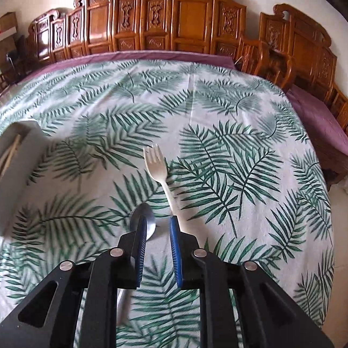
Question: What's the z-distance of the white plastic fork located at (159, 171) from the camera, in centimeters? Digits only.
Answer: 21.4

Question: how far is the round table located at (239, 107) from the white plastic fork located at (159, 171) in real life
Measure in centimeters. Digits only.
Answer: 24.4

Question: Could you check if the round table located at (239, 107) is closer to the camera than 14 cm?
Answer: No.

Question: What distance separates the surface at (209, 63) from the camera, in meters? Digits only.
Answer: 0.763

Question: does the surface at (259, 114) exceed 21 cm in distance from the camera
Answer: Yes.

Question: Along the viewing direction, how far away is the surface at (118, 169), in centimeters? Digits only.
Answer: 21.8

